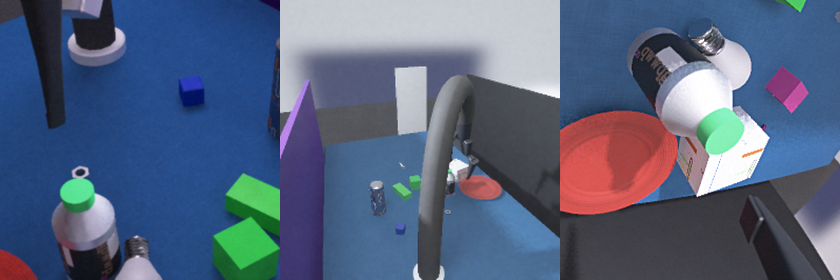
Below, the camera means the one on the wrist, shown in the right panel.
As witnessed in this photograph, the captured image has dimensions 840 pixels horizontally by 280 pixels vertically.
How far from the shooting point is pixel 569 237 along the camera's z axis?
525 millimetres

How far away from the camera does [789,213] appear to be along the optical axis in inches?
36.92

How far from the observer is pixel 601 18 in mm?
186

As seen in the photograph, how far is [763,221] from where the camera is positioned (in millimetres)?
101

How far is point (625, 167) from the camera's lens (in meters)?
0.321

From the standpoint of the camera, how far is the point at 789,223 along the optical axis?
2.937ft

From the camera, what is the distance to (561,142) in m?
0.234

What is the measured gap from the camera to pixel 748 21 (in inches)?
10.50

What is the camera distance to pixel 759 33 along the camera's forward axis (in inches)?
11.25

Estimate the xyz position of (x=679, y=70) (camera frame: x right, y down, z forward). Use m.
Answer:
(-0.013, -0.047, 0.172)

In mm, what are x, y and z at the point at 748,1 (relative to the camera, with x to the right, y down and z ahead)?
(60, -143, 249)

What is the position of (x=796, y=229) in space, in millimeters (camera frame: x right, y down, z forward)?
(370, 317, 887)
